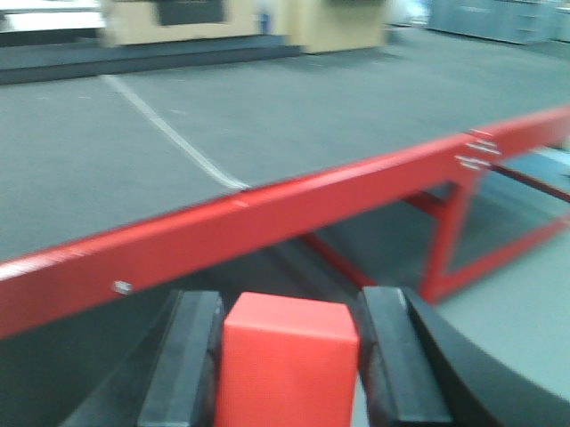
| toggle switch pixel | no toggle switch in this image |
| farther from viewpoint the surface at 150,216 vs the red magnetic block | the surface at 150,216 |
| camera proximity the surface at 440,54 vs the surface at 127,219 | the surface at 127,219 |
